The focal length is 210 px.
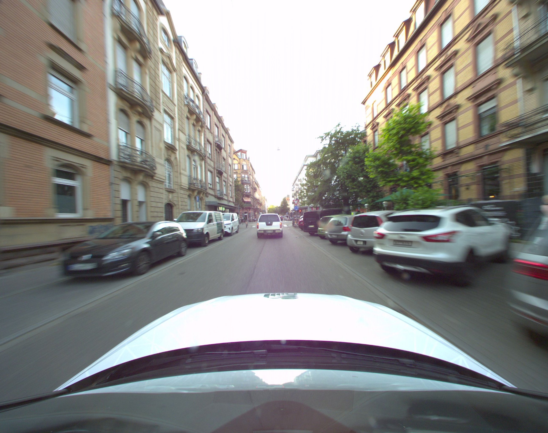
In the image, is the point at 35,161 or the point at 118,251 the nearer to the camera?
the point at 118,251

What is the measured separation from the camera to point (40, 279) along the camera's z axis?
17.4ft

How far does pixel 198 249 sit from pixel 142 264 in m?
4.43

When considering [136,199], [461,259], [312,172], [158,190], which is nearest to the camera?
[461,259]

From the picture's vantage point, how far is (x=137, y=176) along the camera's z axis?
11178mm

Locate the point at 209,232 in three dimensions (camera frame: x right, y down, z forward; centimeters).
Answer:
(-377, 92, 1130)

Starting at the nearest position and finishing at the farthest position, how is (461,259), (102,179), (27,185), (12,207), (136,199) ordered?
(461,259)
(12,207)
(27,185)
(102,179)
(136,199)

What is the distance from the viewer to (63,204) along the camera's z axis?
7.69 metres

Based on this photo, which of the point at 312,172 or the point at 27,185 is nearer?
the point at 27,185

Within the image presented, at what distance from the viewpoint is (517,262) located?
2223 mm

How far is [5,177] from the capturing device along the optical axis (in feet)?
19.0

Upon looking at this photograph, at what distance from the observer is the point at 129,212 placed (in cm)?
1288

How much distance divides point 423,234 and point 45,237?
11.0 meters

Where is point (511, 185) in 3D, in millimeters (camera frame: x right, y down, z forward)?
(12229, -1520, 10749)

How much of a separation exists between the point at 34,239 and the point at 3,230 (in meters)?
0.78

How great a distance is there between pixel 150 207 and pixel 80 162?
15.5 feet

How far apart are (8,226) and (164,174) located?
8.71 metres

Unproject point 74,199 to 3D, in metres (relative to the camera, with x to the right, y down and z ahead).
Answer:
(-8.16, -0.62, 8.21)

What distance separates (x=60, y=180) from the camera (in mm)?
7583

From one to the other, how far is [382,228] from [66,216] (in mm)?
10890

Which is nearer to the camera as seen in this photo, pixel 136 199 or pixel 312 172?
pixel 136 199

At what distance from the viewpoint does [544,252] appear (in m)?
2.03

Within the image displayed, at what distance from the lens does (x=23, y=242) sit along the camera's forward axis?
243 inches
